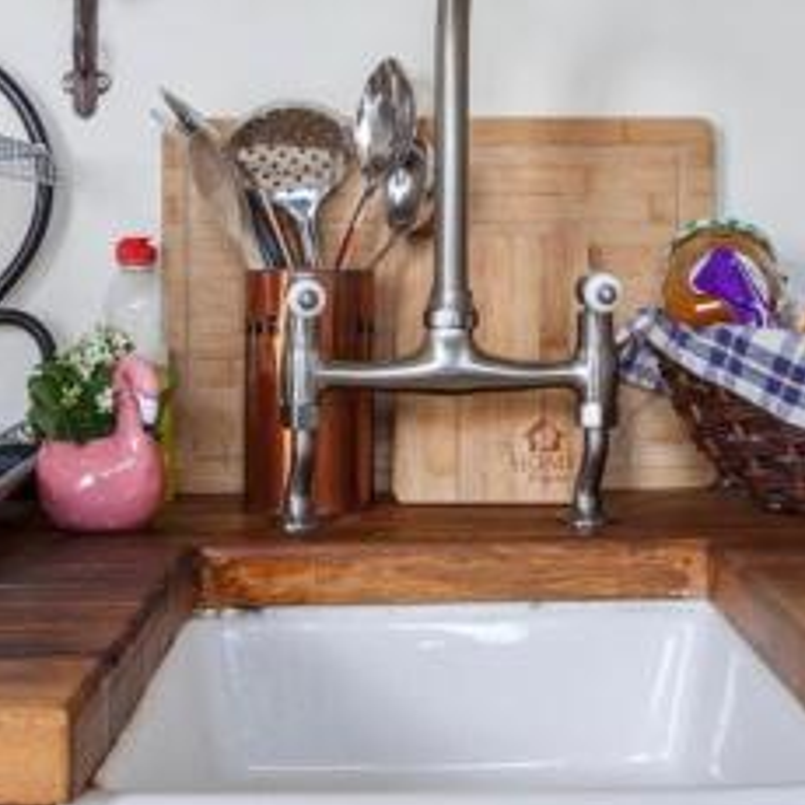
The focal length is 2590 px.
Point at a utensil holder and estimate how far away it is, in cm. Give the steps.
Pixel: (337, 407)
Endpoints: (306, 271), (323, 516)
Size in pixels = √((323 − 306)² + (516 − 271)²) = 246 px
Actual size ≈ 17.5 cm
Depth = focal length × actual size / size in pixels = 2590 × 17.5 / 246 = 184.2 cm
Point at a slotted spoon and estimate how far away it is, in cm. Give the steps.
Pixel: (295, 162)
Endpoints: (278, 106), (320, 267)
Size in pixels = √((320 − 278)² + (267 − 106)²) = 166 px
Actual size ≈ 12.2 cm
Depth = focal length × actual size / size in pixels = 2590 × 12.2 / 166 = 190.3 cm
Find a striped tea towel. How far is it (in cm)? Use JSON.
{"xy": [747, 365], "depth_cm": 172.8}
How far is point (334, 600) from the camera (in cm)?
172.1
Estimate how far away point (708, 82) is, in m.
2.00
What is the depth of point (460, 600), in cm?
172.9
